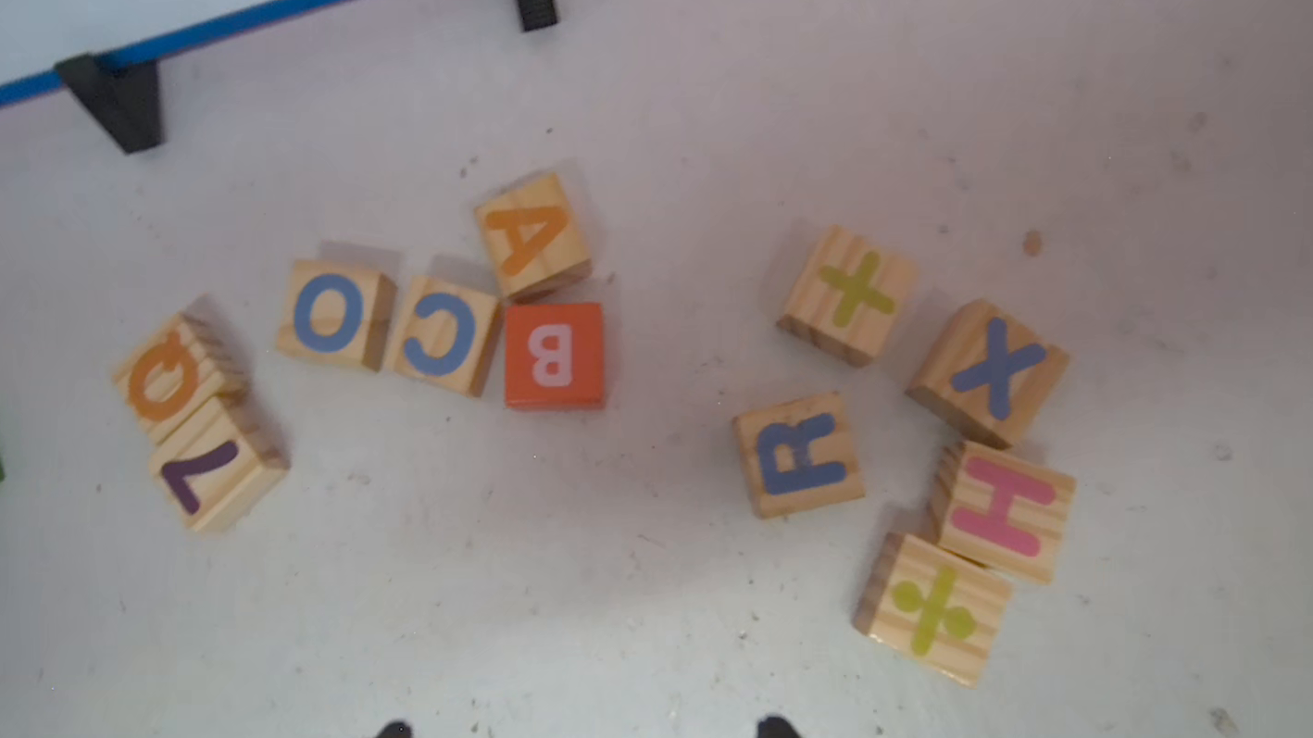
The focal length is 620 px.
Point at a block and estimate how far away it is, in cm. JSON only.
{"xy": [932, 599], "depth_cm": 17.4}
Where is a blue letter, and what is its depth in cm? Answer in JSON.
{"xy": [791, 437], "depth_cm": 18.3}
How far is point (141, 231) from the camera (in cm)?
22.8
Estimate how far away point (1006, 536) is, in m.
0.175
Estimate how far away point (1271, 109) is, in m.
0.200
